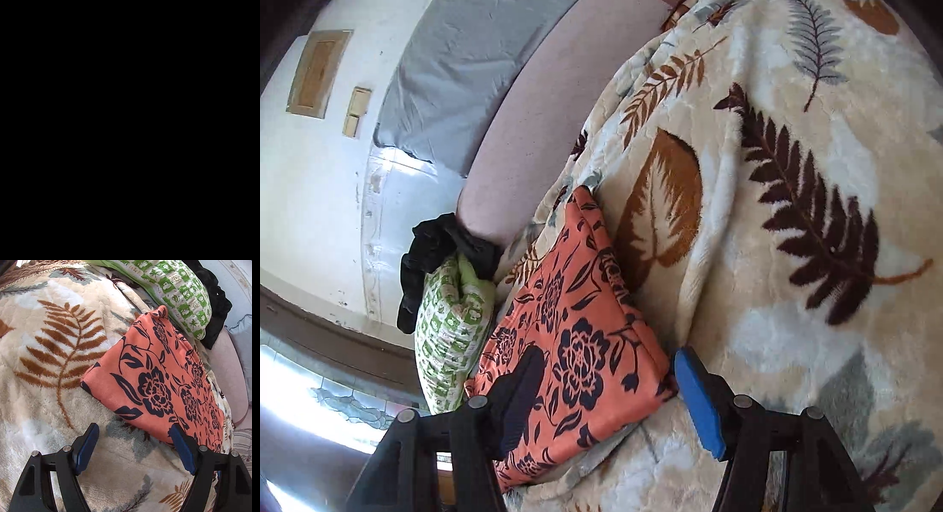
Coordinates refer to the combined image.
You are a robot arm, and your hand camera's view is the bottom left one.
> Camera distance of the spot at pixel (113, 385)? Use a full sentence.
In this image, the depth of the spot at pixel (113, 385) is roughly 12 cm.
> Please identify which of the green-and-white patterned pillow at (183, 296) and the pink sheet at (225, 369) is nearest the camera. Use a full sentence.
Comparing how far the green-and-white patterned pillow at (183, 296) and the pink sheet at (225, 369) are from the camera, the nearer is the green-and-white patterned pillow.
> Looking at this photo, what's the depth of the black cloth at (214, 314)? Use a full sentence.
The camera sees the black cloth at (214, 314) at a depth of 35 cm.
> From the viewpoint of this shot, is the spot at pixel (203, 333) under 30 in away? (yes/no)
yes
